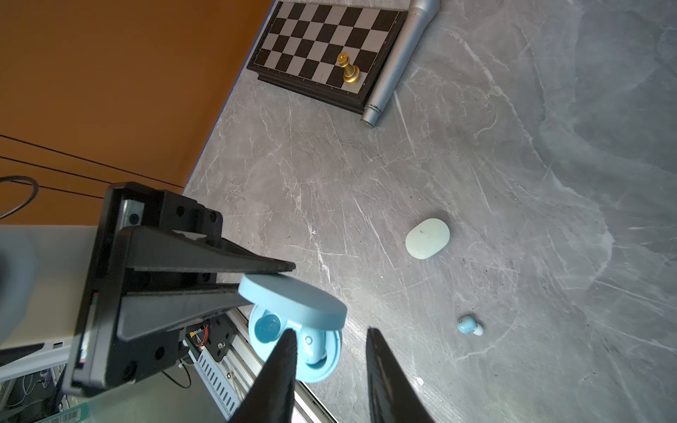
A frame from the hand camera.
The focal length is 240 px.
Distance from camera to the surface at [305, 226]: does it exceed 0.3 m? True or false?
True.

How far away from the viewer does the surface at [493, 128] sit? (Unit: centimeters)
About 32.8 cm from the camera.

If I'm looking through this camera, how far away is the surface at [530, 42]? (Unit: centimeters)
It's 32.9 cm away.

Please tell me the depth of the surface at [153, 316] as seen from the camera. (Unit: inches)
4.5 in, roughly.

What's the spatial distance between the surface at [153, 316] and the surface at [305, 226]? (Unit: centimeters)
Estimated: 32.1 cm.

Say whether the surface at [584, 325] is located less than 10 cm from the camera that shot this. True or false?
False.

